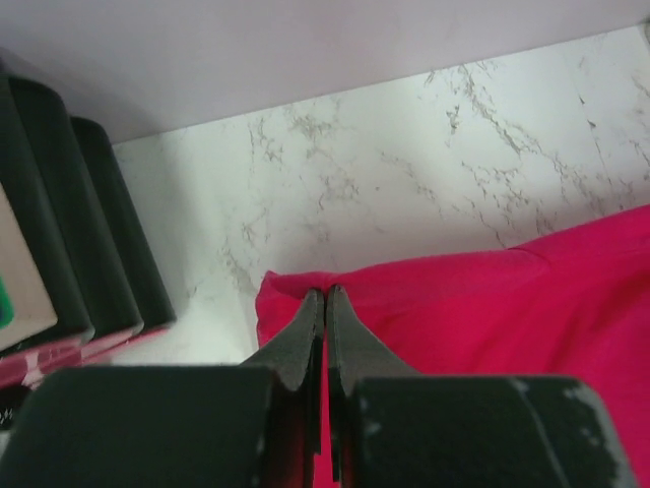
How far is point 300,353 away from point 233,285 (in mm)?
289

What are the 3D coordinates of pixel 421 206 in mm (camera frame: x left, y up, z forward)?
(-85, 36, 370)

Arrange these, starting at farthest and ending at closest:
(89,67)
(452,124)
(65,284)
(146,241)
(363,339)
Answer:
(452,124) → (146,241) → (89,67) → (65,284) → (363,339)

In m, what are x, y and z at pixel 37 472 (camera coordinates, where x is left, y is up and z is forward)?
(0.022, -0.017, 0.029)

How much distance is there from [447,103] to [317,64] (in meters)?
0.133

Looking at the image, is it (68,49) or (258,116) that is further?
(258,116)

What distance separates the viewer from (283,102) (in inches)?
15.14

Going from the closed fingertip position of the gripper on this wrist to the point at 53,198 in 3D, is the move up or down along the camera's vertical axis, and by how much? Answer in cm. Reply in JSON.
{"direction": "up", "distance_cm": 4.8}

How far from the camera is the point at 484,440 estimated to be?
0.099ft

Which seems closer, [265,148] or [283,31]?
[283,31]

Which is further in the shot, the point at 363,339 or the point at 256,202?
the point at 256,202

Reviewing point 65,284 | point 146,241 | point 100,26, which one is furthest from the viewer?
point 146,241

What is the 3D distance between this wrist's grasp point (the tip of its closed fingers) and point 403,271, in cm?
8.7

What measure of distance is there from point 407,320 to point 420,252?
108mm

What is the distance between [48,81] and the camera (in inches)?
11.21

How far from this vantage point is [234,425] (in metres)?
0.031

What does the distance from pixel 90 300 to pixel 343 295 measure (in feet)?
0.632

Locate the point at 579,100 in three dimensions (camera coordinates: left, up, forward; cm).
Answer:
(-24.1, 14.1, 38.1)

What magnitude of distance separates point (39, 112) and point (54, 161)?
0.040 m

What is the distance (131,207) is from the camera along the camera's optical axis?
13.65 inches

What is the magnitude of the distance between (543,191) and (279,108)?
0.864 feet

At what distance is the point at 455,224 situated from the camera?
0.367m

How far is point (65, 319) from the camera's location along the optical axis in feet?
0.660

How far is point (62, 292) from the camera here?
0.655ft

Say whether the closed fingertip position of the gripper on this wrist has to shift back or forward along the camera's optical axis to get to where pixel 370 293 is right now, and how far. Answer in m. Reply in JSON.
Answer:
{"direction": "forward", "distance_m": 0.083}

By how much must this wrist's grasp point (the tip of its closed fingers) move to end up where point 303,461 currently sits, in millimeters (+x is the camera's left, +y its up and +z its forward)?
(3, -17, -84)

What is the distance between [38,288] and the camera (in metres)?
0.180
